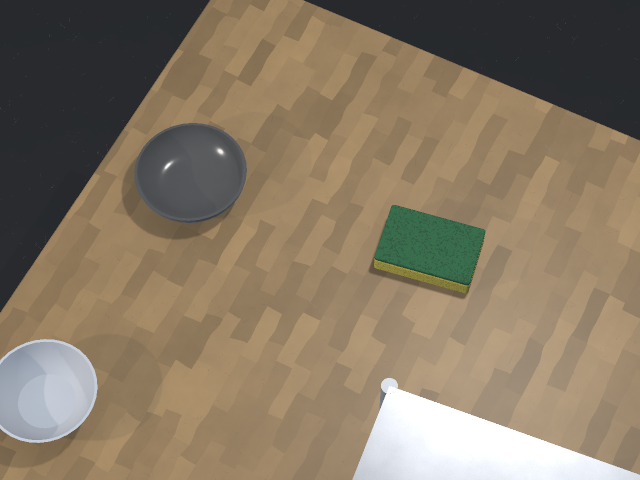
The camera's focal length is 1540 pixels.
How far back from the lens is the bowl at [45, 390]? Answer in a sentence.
The depth is 1.68 metres.
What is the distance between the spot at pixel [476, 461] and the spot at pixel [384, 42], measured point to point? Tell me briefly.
About 0.74 metres, straight-line.
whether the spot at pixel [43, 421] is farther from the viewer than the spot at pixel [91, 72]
nope
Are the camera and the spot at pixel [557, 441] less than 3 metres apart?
yep
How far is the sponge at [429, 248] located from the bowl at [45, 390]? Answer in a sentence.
They're about 0.45 metres apart.
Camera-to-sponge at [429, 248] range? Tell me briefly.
Approximately 1.73 metres.
